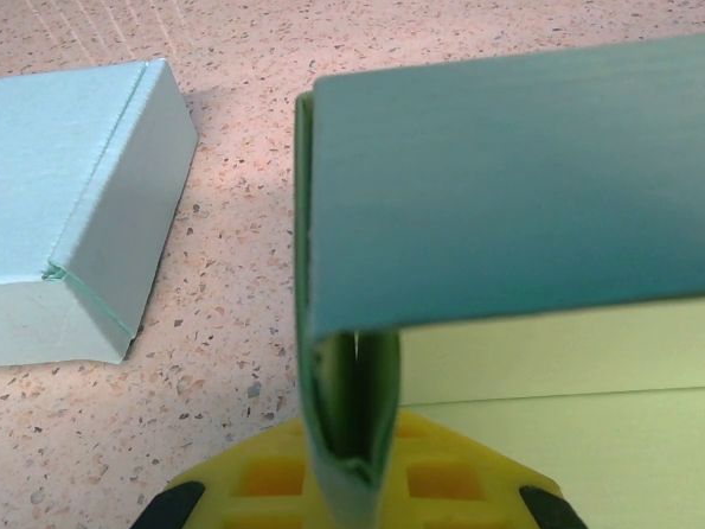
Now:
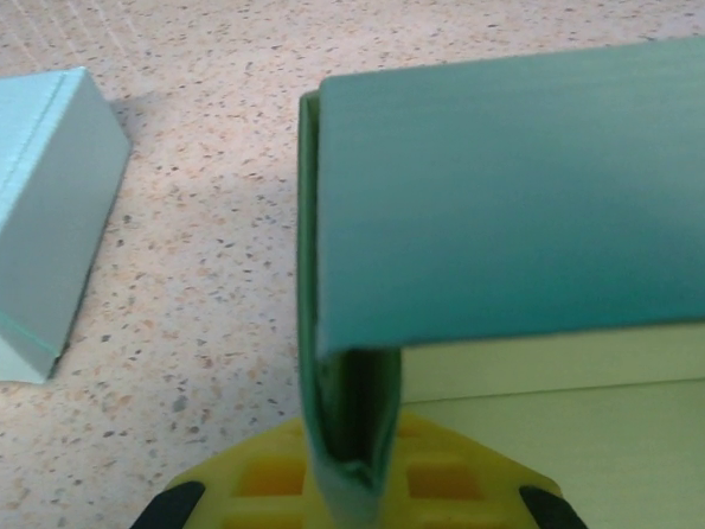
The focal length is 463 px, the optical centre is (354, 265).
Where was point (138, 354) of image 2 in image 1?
[210, 339]
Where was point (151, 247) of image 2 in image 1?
[220, 236]
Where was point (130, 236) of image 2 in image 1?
[200, 225]
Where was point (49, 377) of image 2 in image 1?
[124, 358]
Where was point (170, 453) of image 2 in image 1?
[246, 438]
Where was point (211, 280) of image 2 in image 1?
[282, 270]
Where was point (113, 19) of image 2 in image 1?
[176, 17]
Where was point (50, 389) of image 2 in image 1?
[125, 370]
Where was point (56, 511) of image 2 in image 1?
[135, 488]
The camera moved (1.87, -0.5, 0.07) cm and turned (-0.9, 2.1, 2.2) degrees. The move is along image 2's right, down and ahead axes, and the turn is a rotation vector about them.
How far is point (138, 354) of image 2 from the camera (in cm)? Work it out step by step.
Same point in image 1: (210, 339)
Lens distortion: small
Without the rotation = (210, 339) rotated by (0.9, -2.1, -2.2) degrees = (194, 338)
Disparity in x = 194 - 138 = 56 px
Pixels from centre = 194 - 354 = -160 px
Depth = (focal length * move right - pixels from centre * move ahead) / disparity = (463 * 1.87 - (-160) * 0.07) / 56 = (865.81 - (-11.2)) / 56 = 877.01 / 56 = 15.7 cm
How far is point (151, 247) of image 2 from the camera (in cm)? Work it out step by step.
Same point in image 1: (220, 236)
Lens distortion: small
Without the rotation = (220, 236) rotated by (0.9, -2.1, -2.2) degrees = (200, 234)
Disparity in x = 200 - 151 = 49 px
Pixels from centre = 200 - 354 = -154 px
Depth = (focal length * move right - pixels from centre * move ahead) / disparity = (463 * 1.87 - (-154) * 0.07) / 49 = (865.81 - (-10.78)) / 49 = 876.59 / 49 = 17.9 cm
